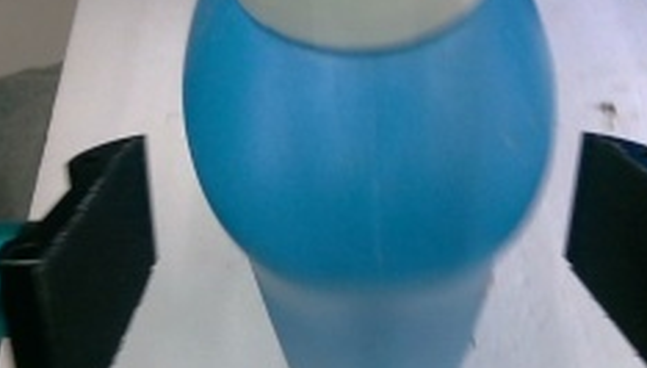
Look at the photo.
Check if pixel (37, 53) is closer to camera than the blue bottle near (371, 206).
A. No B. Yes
A

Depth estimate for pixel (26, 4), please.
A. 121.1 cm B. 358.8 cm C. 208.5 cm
A

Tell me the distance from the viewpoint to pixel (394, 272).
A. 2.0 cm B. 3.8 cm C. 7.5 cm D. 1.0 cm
C

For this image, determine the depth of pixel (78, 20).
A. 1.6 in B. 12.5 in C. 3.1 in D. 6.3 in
B

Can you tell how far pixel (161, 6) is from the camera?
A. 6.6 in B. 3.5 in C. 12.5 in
C

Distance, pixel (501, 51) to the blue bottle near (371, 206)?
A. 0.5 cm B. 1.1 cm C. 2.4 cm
C

